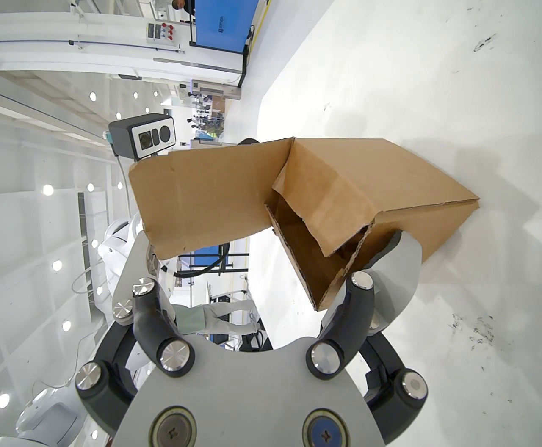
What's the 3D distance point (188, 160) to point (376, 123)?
I get 17.2 centimeters.
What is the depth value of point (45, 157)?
330.9 centimeters.
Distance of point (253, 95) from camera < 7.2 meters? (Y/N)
Y
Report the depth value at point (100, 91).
It's about 398.9 centimeters away.
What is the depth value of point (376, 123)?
Looks like 18.0 centimeters.
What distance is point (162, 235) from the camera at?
About 13.4 centimeters from the camera.
